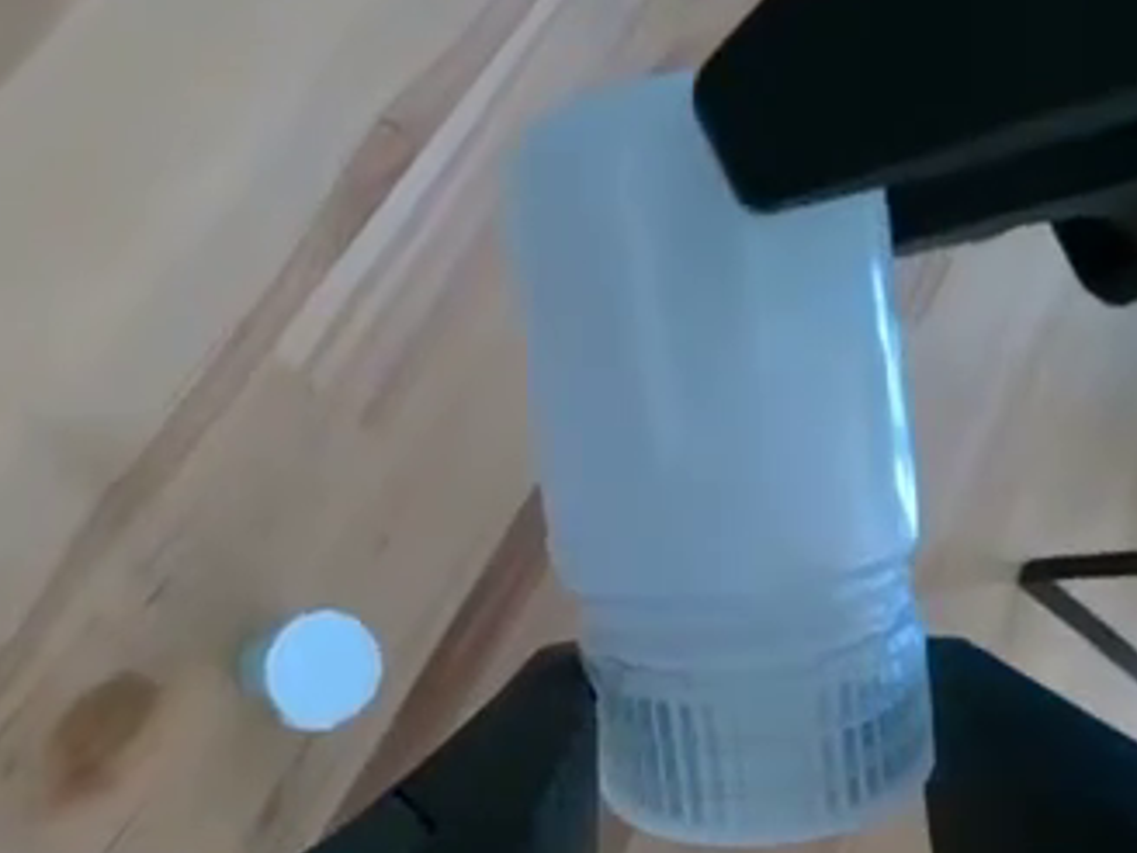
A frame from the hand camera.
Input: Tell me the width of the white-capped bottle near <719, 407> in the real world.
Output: 3.1 cm.
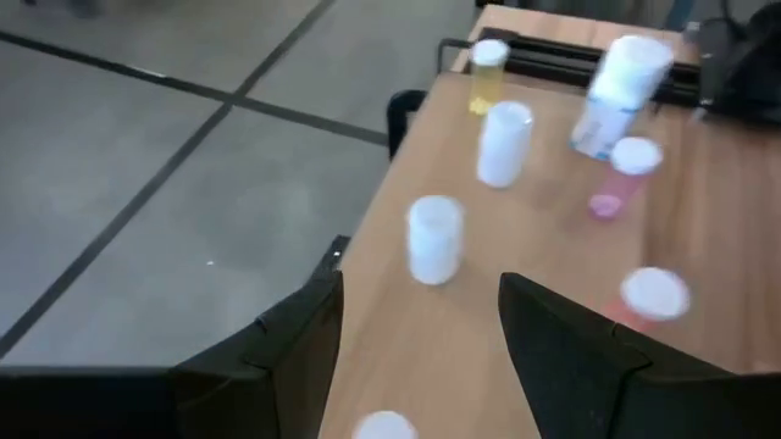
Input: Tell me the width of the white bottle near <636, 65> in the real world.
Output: 3.8 cm.
